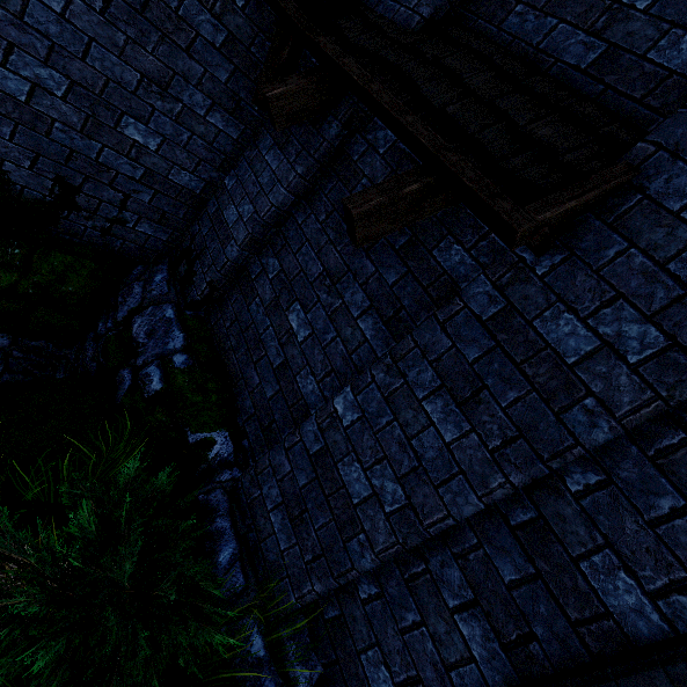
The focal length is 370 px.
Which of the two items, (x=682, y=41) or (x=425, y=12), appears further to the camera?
(x=425, y=12)

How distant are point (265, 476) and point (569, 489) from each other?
79.4 inches

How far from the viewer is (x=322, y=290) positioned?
3.14 metres

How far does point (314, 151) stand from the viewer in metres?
3.20

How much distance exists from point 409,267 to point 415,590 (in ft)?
6.81

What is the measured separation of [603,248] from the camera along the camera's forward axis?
70.6 inches

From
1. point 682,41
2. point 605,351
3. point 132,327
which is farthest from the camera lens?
point 132,327

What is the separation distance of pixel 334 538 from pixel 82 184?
3.98m

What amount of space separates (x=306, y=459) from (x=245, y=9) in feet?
12.3

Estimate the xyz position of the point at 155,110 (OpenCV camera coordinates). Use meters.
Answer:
(-1.76, -2.18, 3.38)

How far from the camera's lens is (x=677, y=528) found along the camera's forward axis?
1.66 m

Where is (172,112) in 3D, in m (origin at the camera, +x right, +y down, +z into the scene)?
(-1.64, -2.20, 3.45)

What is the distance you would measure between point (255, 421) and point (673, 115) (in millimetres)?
3368

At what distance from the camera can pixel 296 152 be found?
3329mm

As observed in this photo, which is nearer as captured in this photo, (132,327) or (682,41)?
(682,41)

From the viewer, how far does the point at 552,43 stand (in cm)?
231

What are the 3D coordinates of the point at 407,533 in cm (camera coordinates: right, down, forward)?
(36, 108, 215)

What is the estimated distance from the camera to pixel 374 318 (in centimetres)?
277

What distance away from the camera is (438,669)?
7.02ft

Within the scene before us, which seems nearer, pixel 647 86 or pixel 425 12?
pixel 647 86

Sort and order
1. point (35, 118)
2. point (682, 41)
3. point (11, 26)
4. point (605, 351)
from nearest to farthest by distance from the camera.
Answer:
point (605, 351)
point (682, 41)
point (11, 26)
point (35, 118)

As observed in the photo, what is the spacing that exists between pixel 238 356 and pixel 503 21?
11.2 feet

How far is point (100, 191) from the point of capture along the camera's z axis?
3.72m
